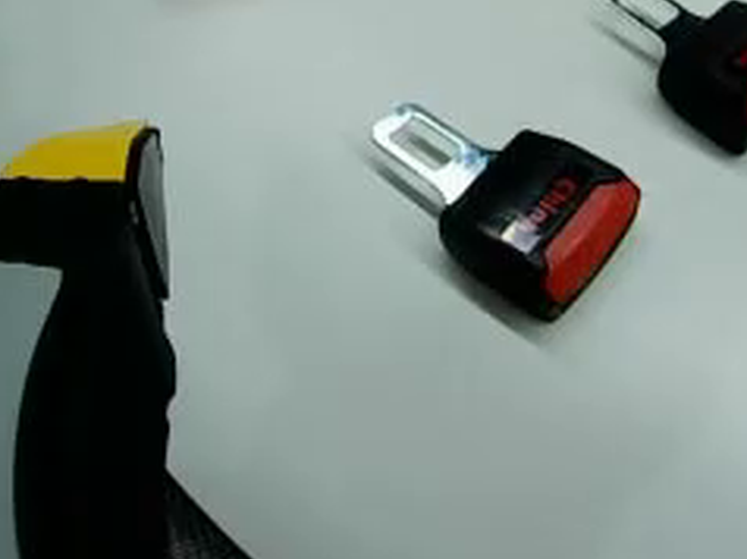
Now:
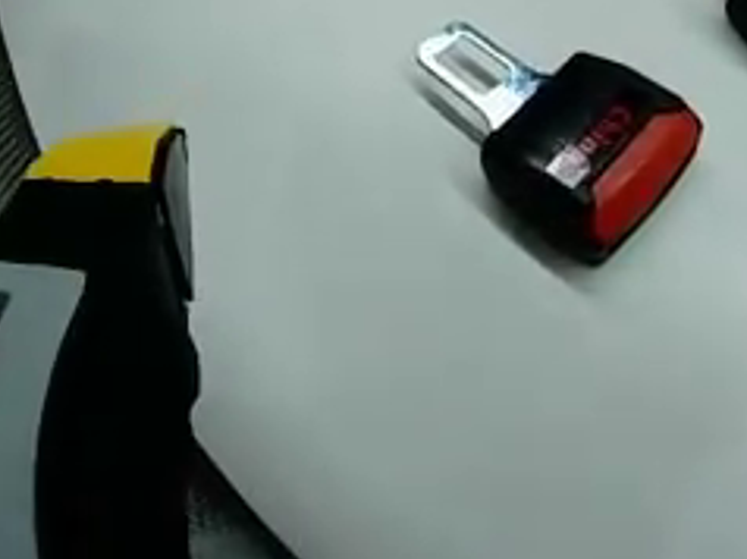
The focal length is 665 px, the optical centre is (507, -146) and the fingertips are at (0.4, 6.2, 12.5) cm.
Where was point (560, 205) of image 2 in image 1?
[515, 270]
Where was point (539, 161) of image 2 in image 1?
[494, 230]
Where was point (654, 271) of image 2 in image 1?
[598, 330]
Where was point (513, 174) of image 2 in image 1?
[469, 243]
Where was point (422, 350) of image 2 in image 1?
[391, 404]
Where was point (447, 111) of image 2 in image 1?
[403, 187]
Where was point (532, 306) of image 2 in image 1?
[490, 362]
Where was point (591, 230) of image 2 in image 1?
[545, 292]
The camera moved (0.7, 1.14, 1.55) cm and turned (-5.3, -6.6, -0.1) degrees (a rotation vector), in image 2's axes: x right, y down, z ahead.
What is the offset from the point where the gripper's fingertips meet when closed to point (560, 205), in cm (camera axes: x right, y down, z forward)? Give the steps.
In image 1: (515, 270)
Lens distortion: too large to triangulate
Depth ≈ 14.9 cm
Right of the camera ≈ 1.3 cm
Down from the camera ≈ 8.8 cm
From the fingertips = (right, down, depth) - fingertips = (1.3, 8.8, 14.9) - (0.4, 6.2, 12.5) = (0.9, 2.6, 2.4) cm
Between the fingers? no
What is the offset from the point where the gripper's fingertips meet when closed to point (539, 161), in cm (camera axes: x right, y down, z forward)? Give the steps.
In image 1: (494, 230)
Lens distortion: too large to triangulate
Depth ≈ 15.5 cm
Right of the camera ≈ 0.8 cm
Down from the camera ≈ 7.7 cm
From the fingertips = (right, down, depth) - fingertips = (0.8, 7.7, 15.5) - (0.4, 6.2, 12.5) = (0.4, 1.5, 3.0) cm
Between the fingers? no
